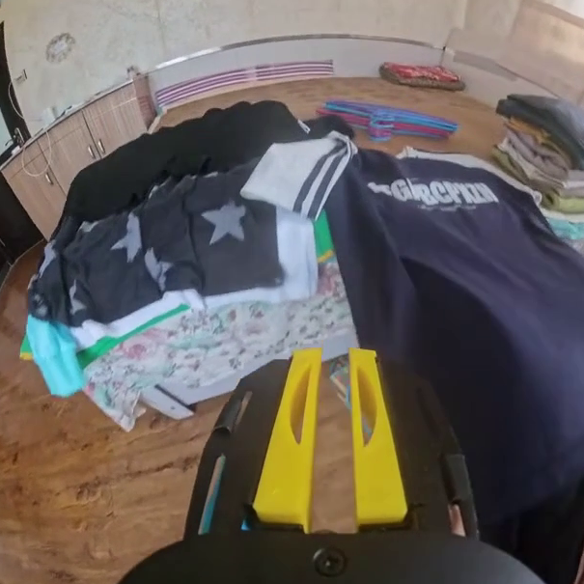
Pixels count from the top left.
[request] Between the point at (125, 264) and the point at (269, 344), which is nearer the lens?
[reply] point at (125, 264)
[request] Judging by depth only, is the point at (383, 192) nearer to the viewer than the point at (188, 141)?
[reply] Yes
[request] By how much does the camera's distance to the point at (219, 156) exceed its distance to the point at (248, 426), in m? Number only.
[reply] 0.472
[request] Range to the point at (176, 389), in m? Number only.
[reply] 0.718
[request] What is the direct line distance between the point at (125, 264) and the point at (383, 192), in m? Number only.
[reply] 0.443
